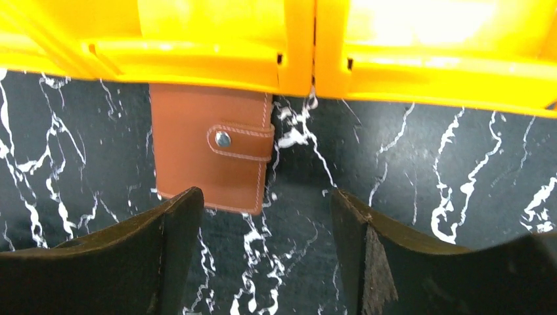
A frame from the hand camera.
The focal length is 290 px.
[request] The holder near (210,157) left of the hand? Yes or no?
[reply] yes
[request] In the camera image, which side of the tray near (217,62) is the hand on: right or left?
[reply] right
[request] Using the tray near (217,62) as the anchor, which vertical direction in the image is the holder near (210,157)? Answer up or down.
[reply] down
